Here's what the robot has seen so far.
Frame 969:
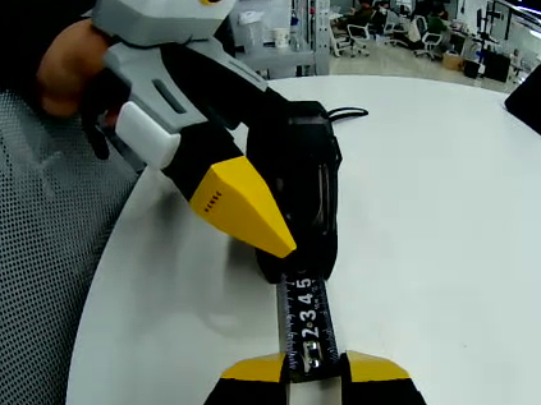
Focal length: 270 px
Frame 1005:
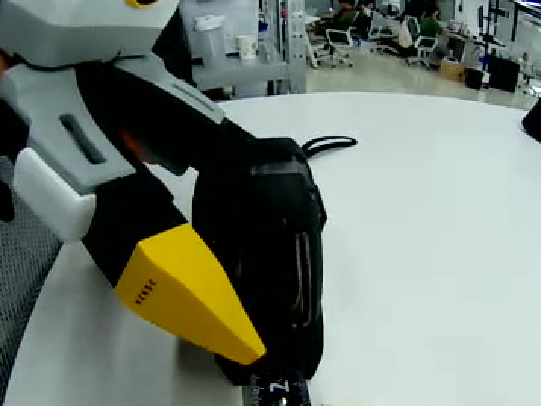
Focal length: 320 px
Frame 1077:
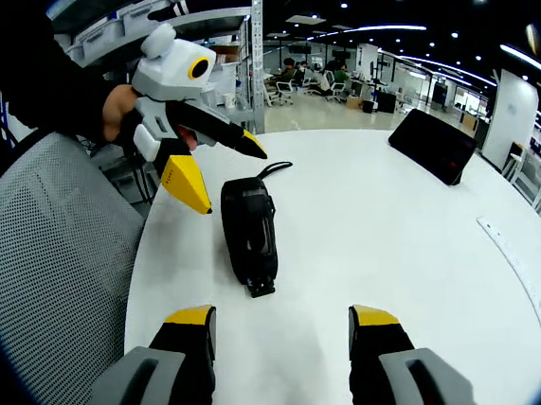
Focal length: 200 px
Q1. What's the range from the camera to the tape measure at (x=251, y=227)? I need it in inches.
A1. 6.5 in

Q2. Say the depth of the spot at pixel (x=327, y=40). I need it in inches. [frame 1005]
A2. 152.4 in

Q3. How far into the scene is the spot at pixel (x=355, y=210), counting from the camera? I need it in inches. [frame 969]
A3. 7.6 in

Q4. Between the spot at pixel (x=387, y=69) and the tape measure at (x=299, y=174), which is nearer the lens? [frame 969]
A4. the tape measure at (x=299, y=174)

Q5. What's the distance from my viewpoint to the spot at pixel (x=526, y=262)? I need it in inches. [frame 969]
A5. 5.1 in

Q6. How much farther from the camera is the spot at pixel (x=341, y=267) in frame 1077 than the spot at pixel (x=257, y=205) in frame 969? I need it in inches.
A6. 3.8 in

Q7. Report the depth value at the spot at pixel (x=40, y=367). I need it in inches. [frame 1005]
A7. 5.1 in

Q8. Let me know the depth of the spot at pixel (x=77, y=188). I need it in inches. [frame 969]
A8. 7.9 in

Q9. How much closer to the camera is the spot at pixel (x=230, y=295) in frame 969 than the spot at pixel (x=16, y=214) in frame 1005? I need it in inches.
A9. 1.6 in

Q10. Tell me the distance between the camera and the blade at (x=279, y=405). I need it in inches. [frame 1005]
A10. 4.1 in

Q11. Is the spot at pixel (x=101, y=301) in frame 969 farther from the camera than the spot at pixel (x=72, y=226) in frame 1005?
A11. yes

